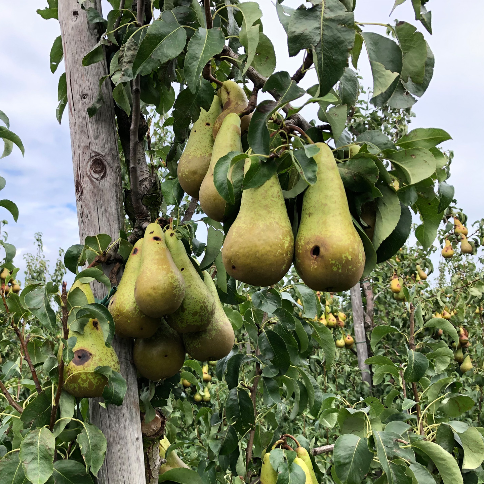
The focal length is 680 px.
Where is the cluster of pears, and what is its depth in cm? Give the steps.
Position in the image: (269, 212)
Edge pixels: (193, 125), (348, 288)
Apparent size = √((348 - 193)² + (288 - 125)²) = 225 px
Real size ≈ 18.9 cm
Depth = focal length · real size / apparent size = 680 · 18.9 / 225 = 57.1 cm
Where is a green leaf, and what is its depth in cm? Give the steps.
Position in the image: (386, 215)
Edge pixels: (376, 250), (391, 188)
Apparent size = √((391 - 376)² + (250 - 188)²) = 64 px
Real size ≈ 5.5 cm
Depth = focal length · real size / apparent size = 680 · 5.5 / 64 = 58.4 cm
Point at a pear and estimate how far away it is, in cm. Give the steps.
Position in the image: (328, 232)
Edge pixels: (323, 143), (331, 291)
Apparent size = √((331 - 323)² + (291 - 143)²) = 148 px
Real size ≈ 12.2 cm
Depth = focal length · real size / apparent size = 680 · 12.2 / 148 = 56.1 cm
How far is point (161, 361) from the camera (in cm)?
78.5
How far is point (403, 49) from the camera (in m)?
0.589
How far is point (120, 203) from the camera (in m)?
0.870
